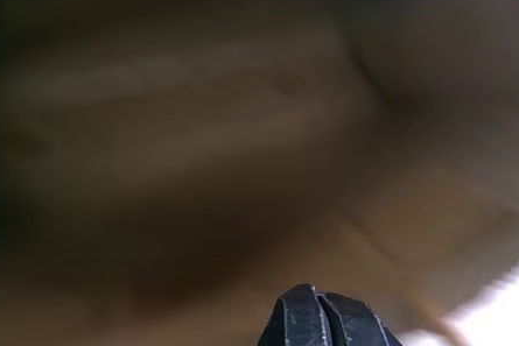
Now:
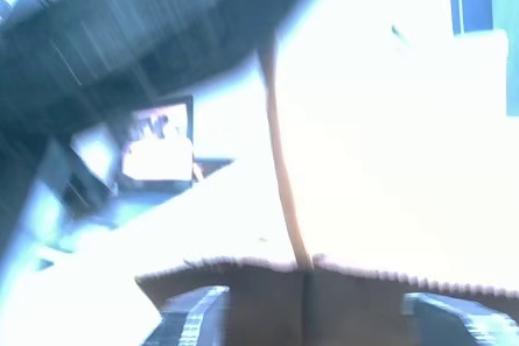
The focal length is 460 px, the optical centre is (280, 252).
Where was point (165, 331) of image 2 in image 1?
on the gripper
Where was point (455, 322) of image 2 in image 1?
on the gripper
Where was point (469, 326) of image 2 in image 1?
on the gripper
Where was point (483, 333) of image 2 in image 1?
on the gripper
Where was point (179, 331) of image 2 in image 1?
on the gripper
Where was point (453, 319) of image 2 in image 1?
on the gripper
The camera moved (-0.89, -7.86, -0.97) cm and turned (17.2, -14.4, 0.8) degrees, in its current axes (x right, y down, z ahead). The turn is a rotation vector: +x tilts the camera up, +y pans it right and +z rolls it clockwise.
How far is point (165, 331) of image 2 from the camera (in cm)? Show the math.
Same point in image 1: it moves with the camera, so can't triangulate
Depth by eye ≈ 7.5 cm
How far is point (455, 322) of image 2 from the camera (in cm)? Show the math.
Same point in image 1: it moves with the camera, so can't triangulate
Depth by eye ≈ 8.0 cm
